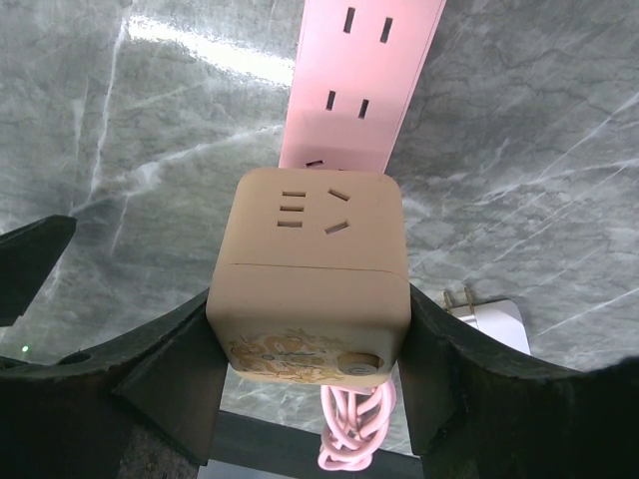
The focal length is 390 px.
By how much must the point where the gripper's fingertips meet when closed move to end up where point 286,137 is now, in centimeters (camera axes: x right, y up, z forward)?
(-1.1, 5.9, 1.0)

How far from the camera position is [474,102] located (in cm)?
16.7

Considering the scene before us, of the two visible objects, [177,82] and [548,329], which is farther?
[548,329]

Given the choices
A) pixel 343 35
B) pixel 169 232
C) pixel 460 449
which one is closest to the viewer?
pixel 460 449

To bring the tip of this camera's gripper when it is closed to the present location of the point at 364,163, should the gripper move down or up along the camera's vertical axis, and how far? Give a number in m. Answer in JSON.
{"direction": "up", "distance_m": 0.049}

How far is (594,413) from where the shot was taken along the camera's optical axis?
0.039m

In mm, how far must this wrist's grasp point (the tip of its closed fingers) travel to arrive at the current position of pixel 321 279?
44

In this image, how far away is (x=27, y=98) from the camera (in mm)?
192

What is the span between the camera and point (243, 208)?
0.124 meters

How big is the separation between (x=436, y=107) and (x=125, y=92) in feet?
0.472

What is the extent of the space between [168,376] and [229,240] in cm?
4.2

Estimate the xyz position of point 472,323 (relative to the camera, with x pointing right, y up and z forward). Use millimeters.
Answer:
(88, -52, 235)

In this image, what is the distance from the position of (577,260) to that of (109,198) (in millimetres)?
267

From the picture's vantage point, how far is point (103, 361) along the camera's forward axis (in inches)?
2.84

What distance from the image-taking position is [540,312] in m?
0.244

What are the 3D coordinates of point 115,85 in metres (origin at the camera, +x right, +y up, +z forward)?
(-0.099, 0.071, 0.182)

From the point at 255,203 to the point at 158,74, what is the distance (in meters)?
0.097

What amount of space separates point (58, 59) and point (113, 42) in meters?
0.030

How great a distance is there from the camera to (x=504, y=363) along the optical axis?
0.071 meters

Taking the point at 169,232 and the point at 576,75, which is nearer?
the point at 576,75

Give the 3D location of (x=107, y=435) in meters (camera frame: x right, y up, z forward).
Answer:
(-0.037, -0.033, 0.066)

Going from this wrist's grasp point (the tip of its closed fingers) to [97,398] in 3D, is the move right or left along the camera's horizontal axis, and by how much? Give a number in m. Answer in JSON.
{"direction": "left", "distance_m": 0.031}

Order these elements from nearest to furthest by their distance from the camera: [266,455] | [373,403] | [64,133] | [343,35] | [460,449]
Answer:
1. [460,449]
2. [343,35]
3. [64,133]
4. [373,403]
5. [266,455]

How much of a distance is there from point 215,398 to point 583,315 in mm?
227

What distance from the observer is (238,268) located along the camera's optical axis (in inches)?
4.27

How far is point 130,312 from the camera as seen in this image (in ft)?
0.978

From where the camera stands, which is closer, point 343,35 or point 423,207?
point 343,35
